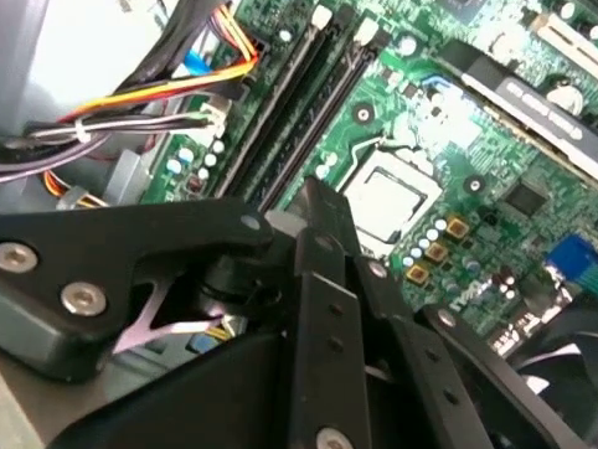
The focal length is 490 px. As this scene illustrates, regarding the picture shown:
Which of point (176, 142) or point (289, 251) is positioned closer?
point (289, 251)

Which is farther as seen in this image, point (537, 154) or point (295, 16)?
point (537, 154)

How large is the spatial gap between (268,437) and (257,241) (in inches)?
1.97

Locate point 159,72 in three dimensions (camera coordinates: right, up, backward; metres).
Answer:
(-0.057, 0.062, -0.201)

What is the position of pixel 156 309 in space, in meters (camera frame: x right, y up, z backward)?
(-0.030, -0.018, -0.102)

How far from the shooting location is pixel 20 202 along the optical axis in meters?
0.247

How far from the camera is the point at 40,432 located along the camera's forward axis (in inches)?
2.47

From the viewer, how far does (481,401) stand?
107 mm

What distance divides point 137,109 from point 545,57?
195 mm

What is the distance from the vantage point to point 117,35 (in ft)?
0.856

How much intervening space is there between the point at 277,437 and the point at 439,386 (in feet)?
0.116

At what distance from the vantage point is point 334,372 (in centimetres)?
7.8

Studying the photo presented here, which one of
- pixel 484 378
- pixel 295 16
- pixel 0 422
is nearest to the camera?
pixel 0 422

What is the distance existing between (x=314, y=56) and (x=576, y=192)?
0.540 feet

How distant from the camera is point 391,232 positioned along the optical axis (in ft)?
0.937

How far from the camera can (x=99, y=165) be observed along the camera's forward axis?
0.944ft

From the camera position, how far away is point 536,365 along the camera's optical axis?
0.850ft

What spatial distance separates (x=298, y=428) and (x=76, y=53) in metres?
0.264

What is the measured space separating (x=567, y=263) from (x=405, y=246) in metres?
0.092

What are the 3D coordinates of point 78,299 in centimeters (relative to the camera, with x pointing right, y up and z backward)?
(-3.3, -1.1, -7.2)

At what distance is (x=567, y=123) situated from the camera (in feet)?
0.617

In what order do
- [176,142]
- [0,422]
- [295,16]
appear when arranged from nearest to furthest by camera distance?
[0,422]
[295,16]
[176,142]
